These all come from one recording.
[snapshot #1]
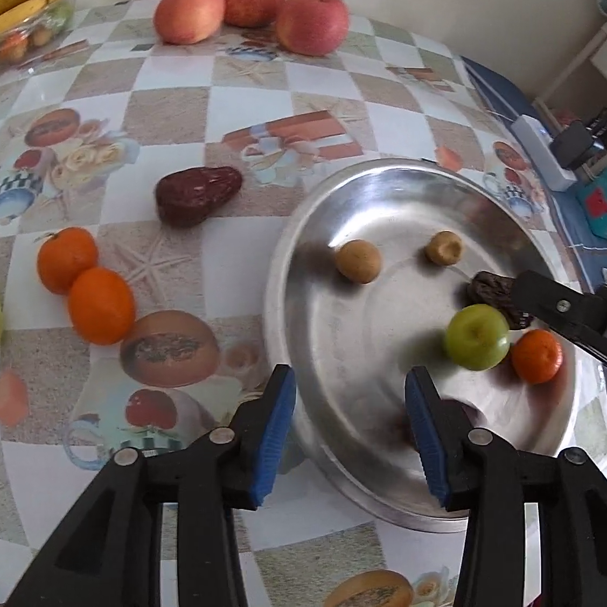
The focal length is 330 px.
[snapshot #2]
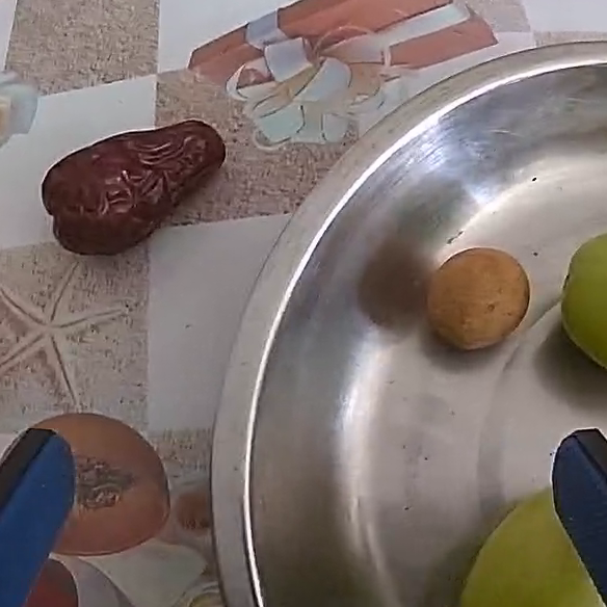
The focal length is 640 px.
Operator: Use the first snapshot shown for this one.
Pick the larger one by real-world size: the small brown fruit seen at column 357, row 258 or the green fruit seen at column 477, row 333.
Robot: the green fruit
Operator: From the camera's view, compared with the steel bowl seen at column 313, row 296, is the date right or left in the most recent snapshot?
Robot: left
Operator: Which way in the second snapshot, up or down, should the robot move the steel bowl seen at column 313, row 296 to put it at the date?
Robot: up
